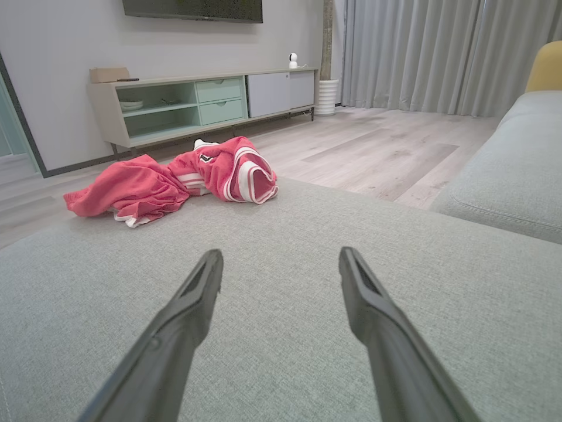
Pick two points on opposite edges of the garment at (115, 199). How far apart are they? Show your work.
Actual size ~ 14.5 cm
Edge pixels: (79, 215), (173, 174)
Size in pixels = sqrt((173 - 79)**2 + (215 - 174)**2) = 103 px
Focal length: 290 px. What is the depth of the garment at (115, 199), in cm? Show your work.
Distance = focal length * actual size / size in pixels = 290 * 14.5 / 103 = 40.8 cm
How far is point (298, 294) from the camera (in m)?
0.248
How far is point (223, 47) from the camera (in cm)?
240.0
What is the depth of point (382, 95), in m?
3.565
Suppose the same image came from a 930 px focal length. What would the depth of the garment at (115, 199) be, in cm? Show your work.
Distance = focal length * actual size / size in pixels = 930 * 14.5 / 103 = 130.9 cm
